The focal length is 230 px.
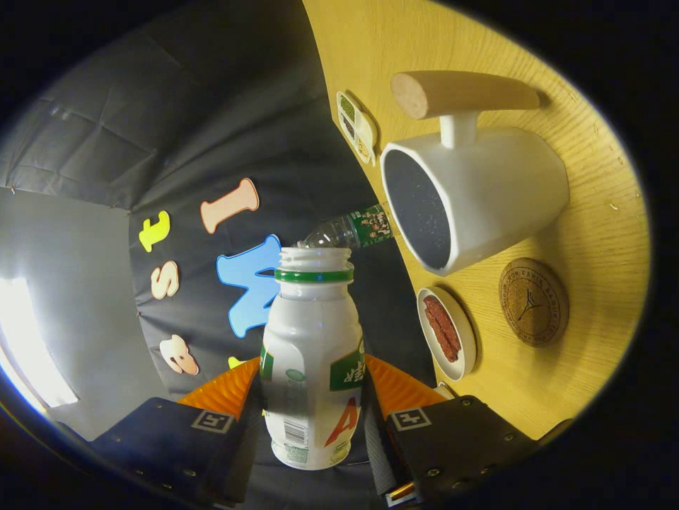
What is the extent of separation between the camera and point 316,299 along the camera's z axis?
10.3cm

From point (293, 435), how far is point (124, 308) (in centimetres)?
158.6

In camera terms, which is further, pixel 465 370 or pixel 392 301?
pixel 392 301

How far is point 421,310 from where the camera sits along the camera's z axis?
16.54 inches

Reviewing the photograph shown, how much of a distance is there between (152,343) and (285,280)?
135.6cm

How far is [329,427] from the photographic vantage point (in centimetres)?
9.1

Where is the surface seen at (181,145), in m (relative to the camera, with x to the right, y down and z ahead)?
(-0.746, -0.631, 0.813)

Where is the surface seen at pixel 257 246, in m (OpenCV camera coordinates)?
(-0.301, -0.036, 0.814)

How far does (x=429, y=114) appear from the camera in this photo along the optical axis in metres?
0.05

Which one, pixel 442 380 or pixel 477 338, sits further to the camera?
pixel 442 380

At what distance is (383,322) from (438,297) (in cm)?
42.9

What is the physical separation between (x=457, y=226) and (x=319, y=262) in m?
0.06

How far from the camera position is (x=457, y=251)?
80mm

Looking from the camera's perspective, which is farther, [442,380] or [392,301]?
[392,301]

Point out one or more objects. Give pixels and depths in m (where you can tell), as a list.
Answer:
- round cork coaster (533, 302)
- green label (373, 226): 0.350 m
- wooden handle (458, 93)
- small divided tray (358, 126): 0.387 m
- white cup (479, 197): 0.071 m
- wooden table (591, 234)

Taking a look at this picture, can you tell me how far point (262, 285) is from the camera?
79.3 cm

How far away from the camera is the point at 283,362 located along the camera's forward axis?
95mm

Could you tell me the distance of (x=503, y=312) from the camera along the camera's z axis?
0.20 meters
